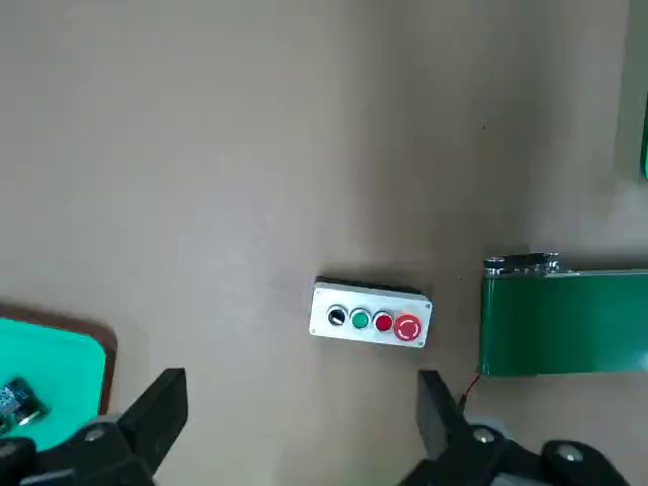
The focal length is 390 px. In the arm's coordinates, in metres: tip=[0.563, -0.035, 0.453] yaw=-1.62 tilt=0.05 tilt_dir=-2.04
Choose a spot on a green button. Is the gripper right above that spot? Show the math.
Green button: at (360, 319)
Going straight down, the gripper lands at: (311, 238)
Error right in the image ≈ 0.068 m
Error up in the image ≈ -0.107 m
Image right, in the arm's axes = (cos(yaw), sin(yaw)) = (cos(-1.62), sin(-1.62)) = (-0.049, -0.999)
Image up, in the arm's axes = (-sin(yaw), cos(yaw)) = (0.999, -0.049)
Move = error right × image right + error up × image up = 0.068 × (-0.049, -0.999) + (-0.107) × (0.999, -0.049) = (-0.110, -0.063) m
Target = tip + move = (0.563, -0.035) + (-0.110, -0.063) = (0.453, -0.098) m
Distance to move = √((-0.110)² + (-0.063)²) = 0.127 m
Lined up (within 0.02 m)? 0.127 ≥ 0.02, so no
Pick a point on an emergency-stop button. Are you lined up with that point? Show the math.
Emergency-stop button: at (408, 324)
Going straight down, the gripper lands at: (311, 238)
Error right in the image ≈ 0.134 m
Error up in the image ≈ -0.113 m
Image right, in the arm's axes = (cos(yaw), sin(yaw)) = (cos(-1.62), sin(-1.62)) = (-0.049, -0.999)
Image up, in the arm's axes = (-sin(yaw), cos(yaw)) = (0.999, -0.049)
Move = error right × image right + error up × image up = 0.134 × (-0.049, -0.999) + (-0.113) × (0.999, -0.049) = (-0.119, -0.128) m
Target = tip + move = (0.563, -0.035) + (-0.119, -0.128) = (0.444, -0.163) m
Distance to move = √((-0.119)² + (-0.128)²) = 0.175 m
Lined up (within 0.02 m)? 0.175 ≥ 0.02, so no
